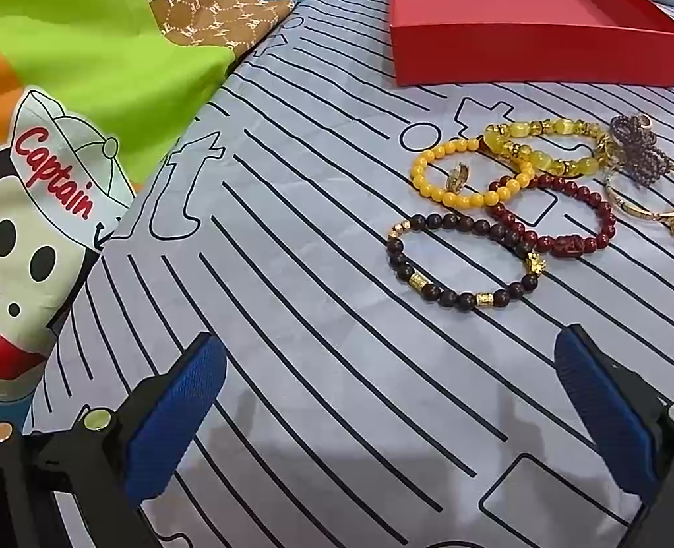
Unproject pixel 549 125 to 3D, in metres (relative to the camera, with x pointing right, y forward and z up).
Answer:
(0.129, 0.211, 0.088)

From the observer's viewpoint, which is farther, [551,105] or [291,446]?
[551,105]

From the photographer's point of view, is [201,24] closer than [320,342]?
No

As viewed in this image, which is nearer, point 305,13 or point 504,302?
point 504,302

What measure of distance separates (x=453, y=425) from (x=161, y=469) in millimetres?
108

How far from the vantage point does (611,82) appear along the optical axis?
8.90 inches

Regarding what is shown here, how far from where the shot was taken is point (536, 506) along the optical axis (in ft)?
0.40

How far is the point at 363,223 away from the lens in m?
0.21

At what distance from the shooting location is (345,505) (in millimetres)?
138

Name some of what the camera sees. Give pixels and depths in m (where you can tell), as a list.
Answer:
- empty red box (532, 49): 0.218 m
- yellow bead bracelet (453, 174)
- bright cartoon-monkey quilt (24, 16)
- purple bead strand (638, 157)
- pale yellow stone bracelet (545, 148)
- dark bead bracelet (463, 263)

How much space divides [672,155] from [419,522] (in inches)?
9.95

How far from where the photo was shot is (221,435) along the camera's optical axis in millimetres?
161

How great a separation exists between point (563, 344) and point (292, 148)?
0.651 ft

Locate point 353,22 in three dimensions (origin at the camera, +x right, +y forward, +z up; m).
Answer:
(0.010, 0.337, 0.240)

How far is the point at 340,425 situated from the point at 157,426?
0.09m

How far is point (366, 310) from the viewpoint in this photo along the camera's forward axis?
0.594 feet

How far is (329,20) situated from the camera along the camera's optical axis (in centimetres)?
35.1

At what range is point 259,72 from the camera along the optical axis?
0.31 metres
